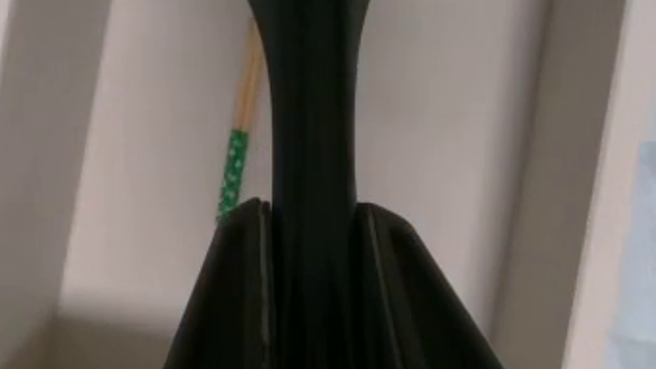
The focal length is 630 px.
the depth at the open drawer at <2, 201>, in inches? 14.4 inches
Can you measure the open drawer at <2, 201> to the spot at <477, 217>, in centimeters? 33.2 centimeters
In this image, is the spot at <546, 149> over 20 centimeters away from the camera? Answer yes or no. Yes
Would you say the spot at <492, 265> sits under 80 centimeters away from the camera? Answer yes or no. Yes
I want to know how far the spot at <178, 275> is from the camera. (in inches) 18.8 inches
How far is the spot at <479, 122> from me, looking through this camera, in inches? 19.3 inches
